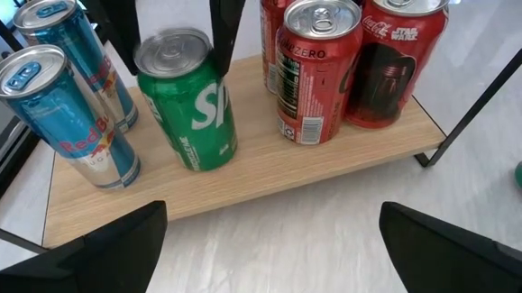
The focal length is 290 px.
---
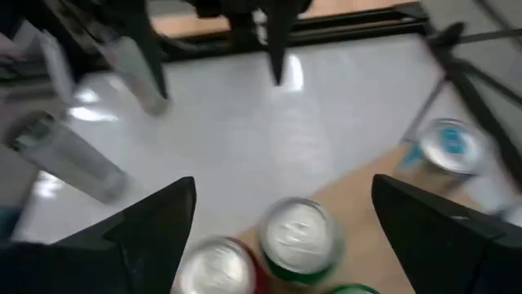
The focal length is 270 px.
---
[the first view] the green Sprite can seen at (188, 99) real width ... 6 centimeters
